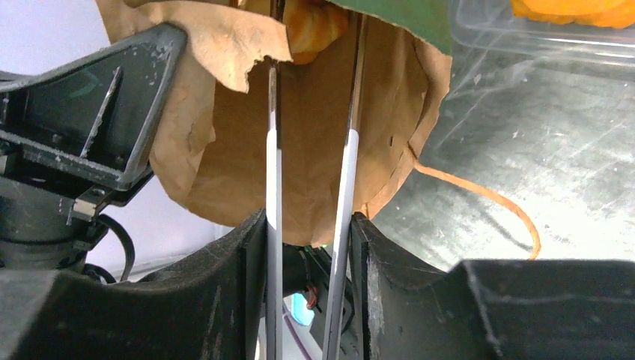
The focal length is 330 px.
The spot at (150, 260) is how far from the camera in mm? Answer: ~658 mm
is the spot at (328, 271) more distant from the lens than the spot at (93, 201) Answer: Yes
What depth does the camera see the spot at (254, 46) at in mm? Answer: ~150 mm
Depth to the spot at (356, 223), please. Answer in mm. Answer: ~124 mm
